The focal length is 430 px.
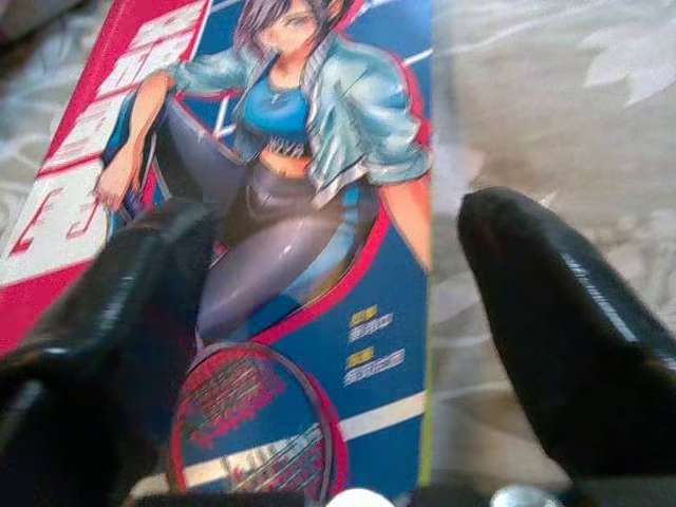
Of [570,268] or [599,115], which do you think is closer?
[570,268]

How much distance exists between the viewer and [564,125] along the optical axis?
5.48 inches

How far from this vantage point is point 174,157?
14.4 cm

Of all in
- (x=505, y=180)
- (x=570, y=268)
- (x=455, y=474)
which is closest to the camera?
(x=570, y=268)

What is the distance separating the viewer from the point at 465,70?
15.5 centimetres

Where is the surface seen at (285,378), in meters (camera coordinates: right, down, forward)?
(-0.013, 0.031, 0.105)

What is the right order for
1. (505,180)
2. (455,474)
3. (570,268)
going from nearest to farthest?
1. (570,268)
2. (455,474)
3. (505,180)

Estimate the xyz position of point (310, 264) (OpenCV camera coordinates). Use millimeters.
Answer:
(-7, 4, 116)

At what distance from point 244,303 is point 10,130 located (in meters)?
0.136

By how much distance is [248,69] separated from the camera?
6.15 inches

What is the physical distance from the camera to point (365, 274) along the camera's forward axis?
0.112 metres

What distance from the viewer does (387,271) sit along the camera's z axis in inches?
4.36

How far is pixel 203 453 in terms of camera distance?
0.102m

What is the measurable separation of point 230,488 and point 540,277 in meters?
0.082

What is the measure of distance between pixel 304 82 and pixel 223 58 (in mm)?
38

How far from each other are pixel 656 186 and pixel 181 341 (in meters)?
0.136

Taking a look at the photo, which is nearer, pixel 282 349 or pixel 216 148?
pixel 282 349

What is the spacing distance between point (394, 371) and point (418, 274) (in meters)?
0.025

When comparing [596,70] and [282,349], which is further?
[596,70]

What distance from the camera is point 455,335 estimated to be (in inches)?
4.73

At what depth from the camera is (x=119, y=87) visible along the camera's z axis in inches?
6.62

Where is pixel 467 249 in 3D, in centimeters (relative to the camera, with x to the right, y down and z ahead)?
(2.9, 0.0, 9.6)

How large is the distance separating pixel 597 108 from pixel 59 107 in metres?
0.204
